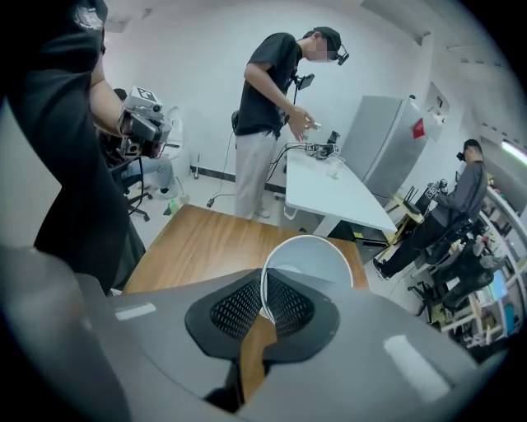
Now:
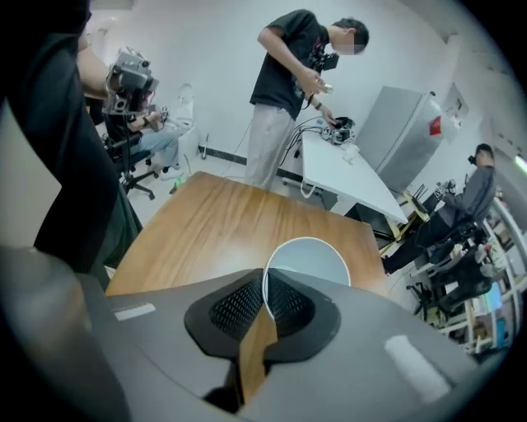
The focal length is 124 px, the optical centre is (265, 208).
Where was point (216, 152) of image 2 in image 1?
[207, 171]
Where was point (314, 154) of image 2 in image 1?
[297, 175]
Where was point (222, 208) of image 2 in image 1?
[207, 240]
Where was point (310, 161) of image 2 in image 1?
[292, 183]
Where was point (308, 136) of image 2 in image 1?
[293, 154]
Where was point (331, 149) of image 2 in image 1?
[315, 166]
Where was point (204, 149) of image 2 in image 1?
[196, 169]
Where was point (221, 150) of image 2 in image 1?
[213, 169]
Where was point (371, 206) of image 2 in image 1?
[356, 221]
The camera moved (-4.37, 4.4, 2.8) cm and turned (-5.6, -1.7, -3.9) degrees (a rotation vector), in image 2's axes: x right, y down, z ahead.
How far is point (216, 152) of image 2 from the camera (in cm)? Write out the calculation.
Same point in image 1: (207, 171)
Lens distortion: small
With the camera's turn undone = (207, 171) rotated by (5.6, 1.7, 3.9) degrees = (213, 154)
Disparity in x = 213 - 216 = -3 px, too small to triangulate
Depth ≈ 167.5 cm
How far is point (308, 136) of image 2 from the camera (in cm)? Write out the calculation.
Same point in image 1: (293, 154)
Lens distortion: too large to triangulate
Depth ≈ 77.9 cm
